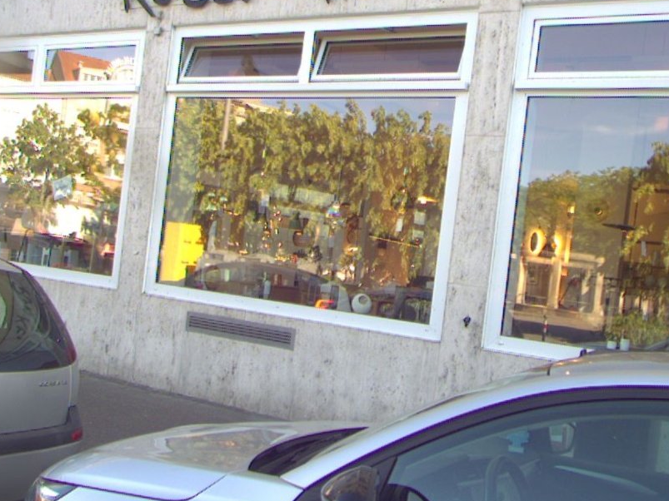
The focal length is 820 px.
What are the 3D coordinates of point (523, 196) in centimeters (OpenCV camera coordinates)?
(153, -42, 667)

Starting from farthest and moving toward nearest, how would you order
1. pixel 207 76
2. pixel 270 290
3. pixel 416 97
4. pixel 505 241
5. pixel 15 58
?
pixel 15 58
pixel 207 76
pixel 270 290
pixel 416 97
pixel 505 241

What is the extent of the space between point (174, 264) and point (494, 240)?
3618mm

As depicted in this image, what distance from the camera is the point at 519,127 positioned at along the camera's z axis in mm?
6402

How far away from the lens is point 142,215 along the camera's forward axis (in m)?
8.32

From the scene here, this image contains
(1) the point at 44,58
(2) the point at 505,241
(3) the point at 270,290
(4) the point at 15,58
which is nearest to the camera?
(2) the point at 505,241

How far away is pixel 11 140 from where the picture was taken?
36.2 ft

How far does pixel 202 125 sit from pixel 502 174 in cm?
363

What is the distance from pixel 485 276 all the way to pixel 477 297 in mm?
170

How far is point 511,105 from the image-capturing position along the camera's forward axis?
21.1 feet

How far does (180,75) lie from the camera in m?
8.29

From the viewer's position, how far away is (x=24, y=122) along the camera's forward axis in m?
11.2

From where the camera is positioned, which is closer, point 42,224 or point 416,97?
point 416,97

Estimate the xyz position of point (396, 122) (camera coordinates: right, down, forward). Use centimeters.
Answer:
(93, -183, 1236)

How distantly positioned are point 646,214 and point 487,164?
1401 centimetres

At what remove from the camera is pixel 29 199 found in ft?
33.0

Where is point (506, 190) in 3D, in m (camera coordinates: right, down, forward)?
(1.35, -0.45, 6.45)

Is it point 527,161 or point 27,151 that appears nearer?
point 527,161

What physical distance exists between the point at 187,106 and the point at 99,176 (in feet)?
25.7

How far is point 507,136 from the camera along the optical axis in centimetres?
642

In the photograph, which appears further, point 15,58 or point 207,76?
point 15,58

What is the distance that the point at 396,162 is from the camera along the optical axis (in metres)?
12.5

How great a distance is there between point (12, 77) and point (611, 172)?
8.15 metres
